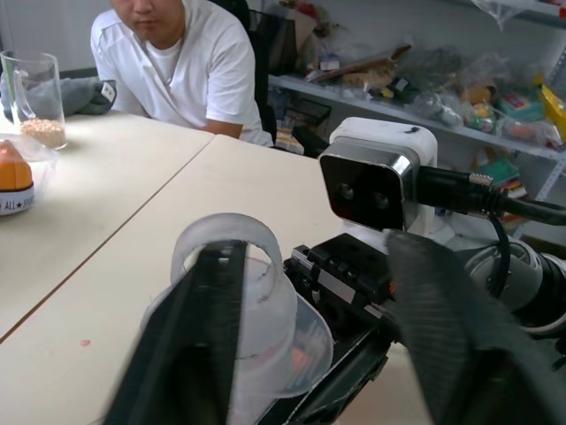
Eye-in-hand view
is point (443, 223) nearer to camera compared to point (457, 204)
no
How far back from the lens is point (77, 235) (mm)? Tell me briefly.
The estimated depth of point (77, 235) from the camera is 363 millimeters.
Is point (391, 109) nearer to the camera than point (115, 209), or the other way round? Tell me briefly.
Of point (115, 209) and point (391, 109), the lower depth value goes to point (115, 209).
what is distance of point (478, 73) to the camera
Answer in mm. Tell me briefly.
From where the picture was taken, point (478, 73) is about 1432 millimeters away.
Find the distance between point (508, 131) and the camera. Answer in mm. Tell me briefly.
Relative to the camera, point (508, 131) sits at a depth of 1371 millimeters.
